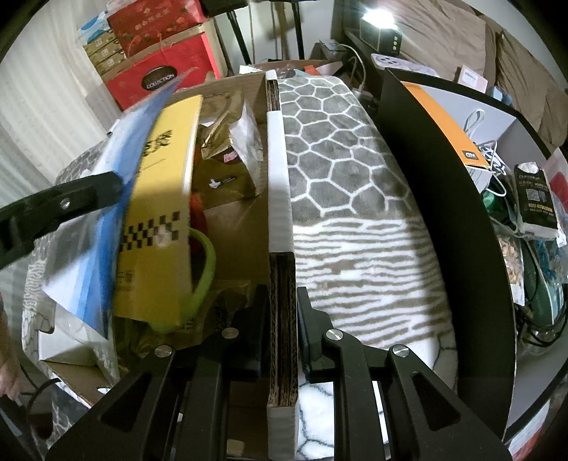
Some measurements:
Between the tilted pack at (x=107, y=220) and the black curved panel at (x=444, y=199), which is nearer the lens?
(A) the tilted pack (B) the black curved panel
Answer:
(A) the tilted pack
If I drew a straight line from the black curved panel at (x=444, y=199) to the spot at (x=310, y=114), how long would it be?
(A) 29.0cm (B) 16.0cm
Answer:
(B) 16.0cm
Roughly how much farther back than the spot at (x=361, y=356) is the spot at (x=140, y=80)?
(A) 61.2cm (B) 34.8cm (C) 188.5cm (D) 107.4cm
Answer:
(B) 34.8cm
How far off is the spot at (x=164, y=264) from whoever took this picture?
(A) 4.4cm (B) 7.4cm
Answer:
(B) 7.4cm
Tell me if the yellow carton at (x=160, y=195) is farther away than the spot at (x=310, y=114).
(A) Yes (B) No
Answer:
(B) No
